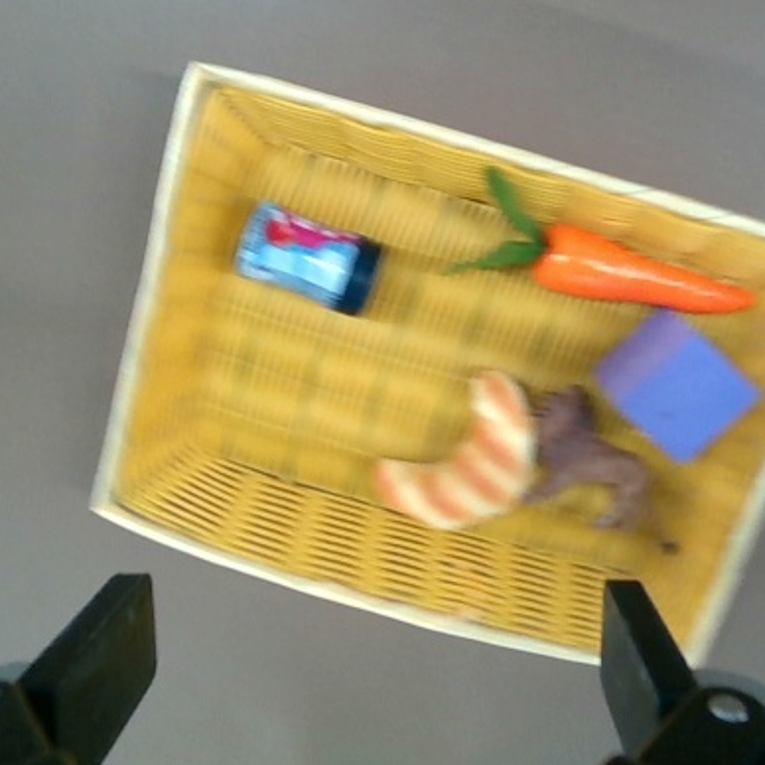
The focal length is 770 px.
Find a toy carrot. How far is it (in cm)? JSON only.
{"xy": [574, 261], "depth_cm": 44.8}
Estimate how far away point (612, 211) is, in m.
0.43
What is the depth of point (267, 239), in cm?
43.1
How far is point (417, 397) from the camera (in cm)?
50.5
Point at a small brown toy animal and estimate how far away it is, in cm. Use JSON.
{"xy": [574, 454], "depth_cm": 48.3}
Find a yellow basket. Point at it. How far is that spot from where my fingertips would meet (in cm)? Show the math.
Where the fingertips would meet: pixel (386, 596), depth ≈ 16.4 cm
Yellow basket: pixel (259, 405), depth ≈ 50.8 cm
Forward = object depth − fingertip depth = 50.8 − 16.4 = 34.4 cm
Right of the fingertips ≈ -10.7 cm
Down from the fingertips ≈ -0.2 cm
Total distance = √(forward² + right² + down²) = √(34.4² + (-10.7)² + (-0.2)²) = 36.0 cm
